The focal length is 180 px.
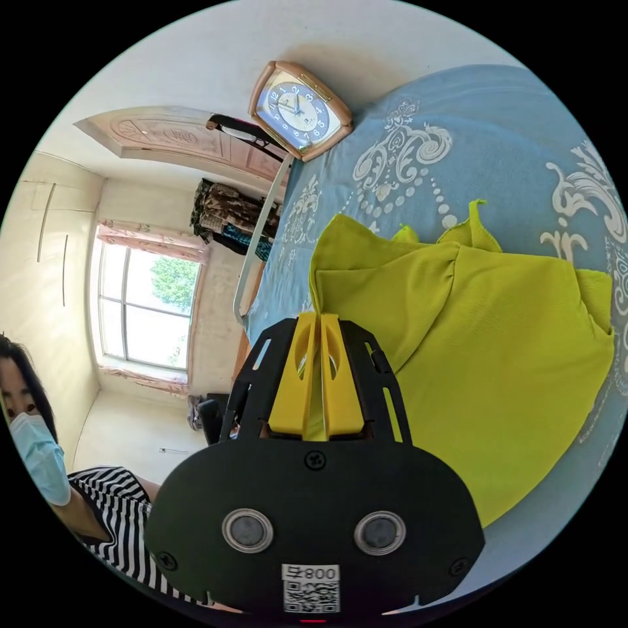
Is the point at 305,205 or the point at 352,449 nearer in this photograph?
the point at 352,449

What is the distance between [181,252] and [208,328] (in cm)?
133.9

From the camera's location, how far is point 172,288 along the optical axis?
7.944 feet

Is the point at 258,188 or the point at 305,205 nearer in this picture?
the point at 305,205

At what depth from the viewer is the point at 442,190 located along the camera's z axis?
16.6cm

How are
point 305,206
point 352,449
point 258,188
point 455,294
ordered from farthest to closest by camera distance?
1. point 258,188
2. point 305,206
3. point 455,294
4. point 352,449

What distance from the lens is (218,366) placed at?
3.24 metres

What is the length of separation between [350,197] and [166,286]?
3.21 meters

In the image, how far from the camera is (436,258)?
5.86 inches

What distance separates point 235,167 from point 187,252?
58.30 inches

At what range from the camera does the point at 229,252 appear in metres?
2.46

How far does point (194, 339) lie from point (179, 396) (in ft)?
4.33

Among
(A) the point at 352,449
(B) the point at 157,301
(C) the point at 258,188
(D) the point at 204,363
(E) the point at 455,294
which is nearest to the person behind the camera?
(A) the point at 352,449

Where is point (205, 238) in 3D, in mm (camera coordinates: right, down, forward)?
(-1252, -902, 1744)

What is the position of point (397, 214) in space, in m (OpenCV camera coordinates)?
(0.122, -0.153, 0.230)

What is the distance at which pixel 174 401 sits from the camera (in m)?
2.86

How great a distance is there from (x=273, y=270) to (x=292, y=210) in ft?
0.82

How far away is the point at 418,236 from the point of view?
0.20 meters

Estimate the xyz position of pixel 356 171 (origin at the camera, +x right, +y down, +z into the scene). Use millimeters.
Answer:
(94, -332, 329)

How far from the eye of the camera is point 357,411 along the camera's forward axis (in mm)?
64

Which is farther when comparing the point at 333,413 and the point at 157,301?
the point at 157,301

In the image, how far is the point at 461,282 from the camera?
5.27 inches

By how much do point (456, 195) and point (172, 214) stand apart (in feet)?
10.06
